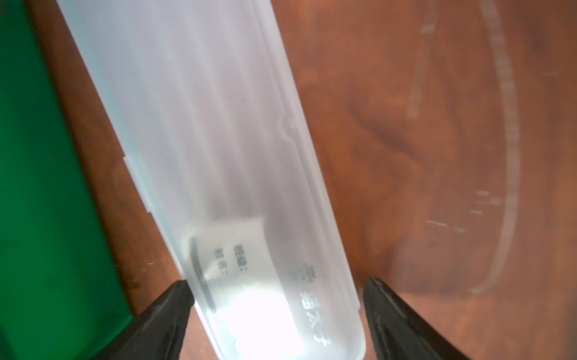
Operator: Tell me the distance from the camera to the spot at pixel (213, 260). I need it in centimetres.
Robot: 10.3
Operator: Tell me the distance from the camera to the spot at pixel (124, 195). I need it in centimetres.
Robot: 10.6
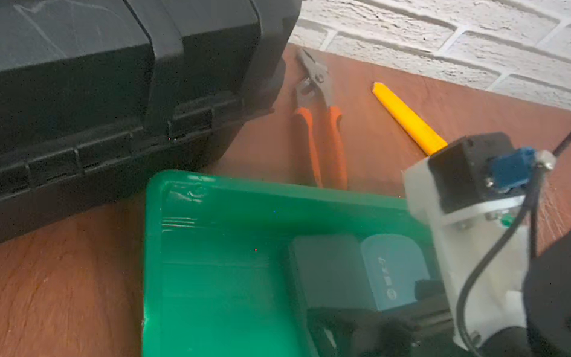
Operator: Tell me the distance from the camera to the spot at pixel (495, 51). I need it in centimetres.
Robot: 62.4
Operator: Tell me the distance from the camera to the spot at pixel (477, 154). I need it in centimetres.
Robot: 22.2
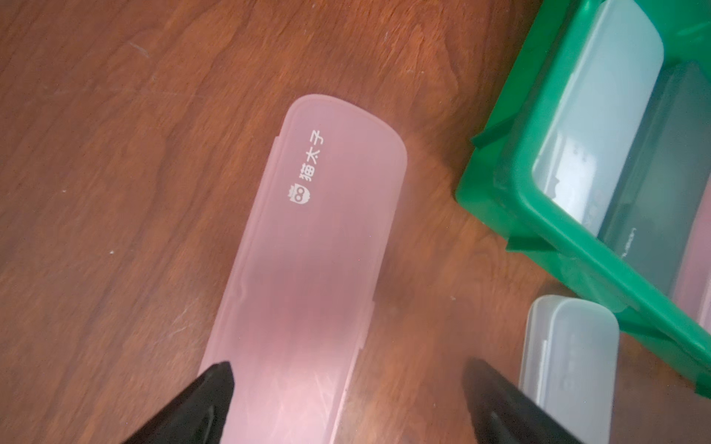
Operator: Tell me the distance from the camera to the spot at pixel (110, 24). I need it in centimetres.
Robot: 12.7
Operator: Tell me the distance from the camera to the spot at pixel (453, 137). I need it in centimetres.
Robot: 17.7
